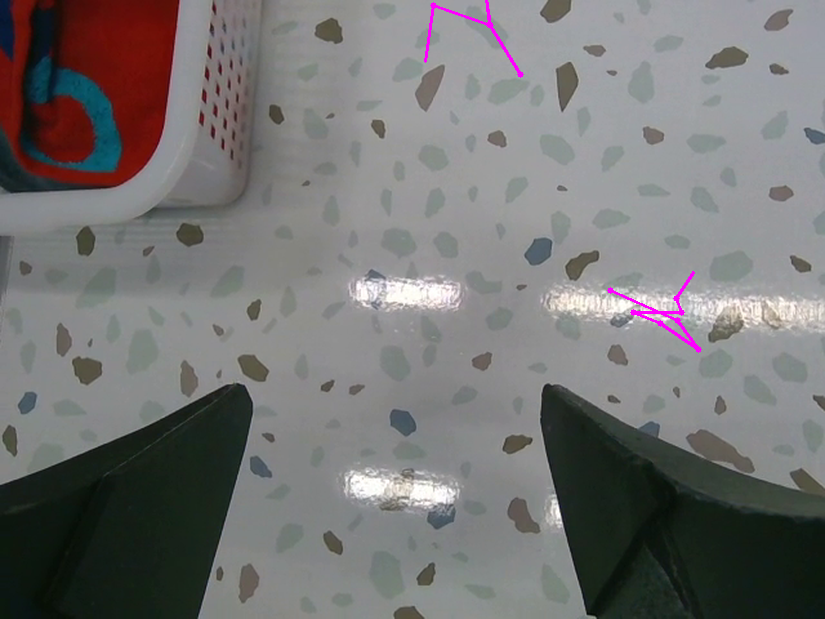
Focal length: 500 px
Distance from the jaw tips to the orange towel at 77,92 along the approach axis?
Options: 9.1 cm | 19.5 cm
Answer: 19.5 cm
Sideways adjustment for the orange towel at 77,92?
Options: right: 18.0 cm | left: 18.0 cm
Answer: left: 18.0 cm
